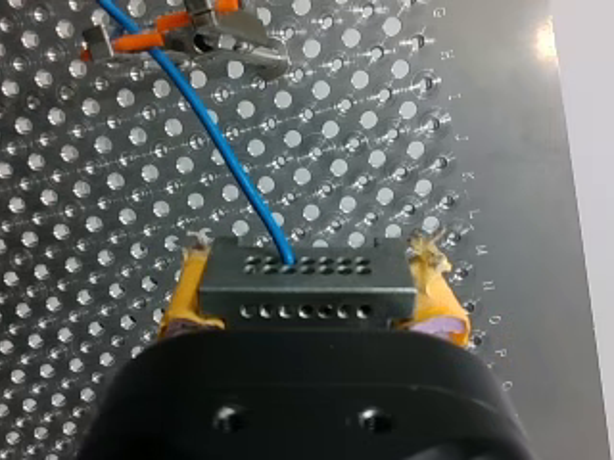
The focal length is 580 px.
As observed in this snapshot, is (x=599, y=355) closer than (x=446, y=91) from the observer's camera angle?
No

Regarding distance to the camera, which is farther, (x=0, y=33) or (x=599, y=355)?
(x=599, y=355)

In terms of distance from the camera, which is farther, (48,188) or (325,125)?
(48,188)

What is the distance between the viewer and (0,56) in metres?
0.336

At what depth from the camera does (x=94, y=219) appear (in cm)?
35.5

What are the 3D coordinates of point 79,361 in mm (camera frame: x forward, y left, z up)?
(378, 149, -86)

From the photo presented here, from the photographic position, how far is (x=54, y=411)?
388 mm

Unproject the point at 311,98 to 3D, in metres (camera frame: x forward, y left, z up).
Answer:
(0.325, -0.003, 0.073)

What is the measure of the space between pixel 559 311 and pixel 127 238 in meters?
0.263

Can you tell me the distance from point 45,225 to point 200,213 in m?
0.098

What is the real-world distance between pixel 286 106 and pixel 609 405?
0.280m

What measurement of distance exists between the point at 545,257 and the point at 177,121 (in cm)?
22.6

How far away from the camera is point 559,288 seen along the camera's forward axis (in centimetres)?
33.7

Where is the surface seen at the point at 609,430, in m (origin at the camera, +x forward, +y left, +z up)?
(0.375, -0.198, -0.131)

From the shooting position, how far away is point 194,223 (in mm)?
348

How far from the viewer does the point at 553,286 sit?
0.337 meters

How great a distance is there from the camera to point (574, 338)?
344 mm

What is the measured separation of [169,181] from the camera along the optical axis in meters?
0.344

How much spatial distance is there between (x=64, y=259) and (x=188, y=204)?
89mm

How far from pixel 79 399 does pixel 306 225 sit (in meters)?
0.194

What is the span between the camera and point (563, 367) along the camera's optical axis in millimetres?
348
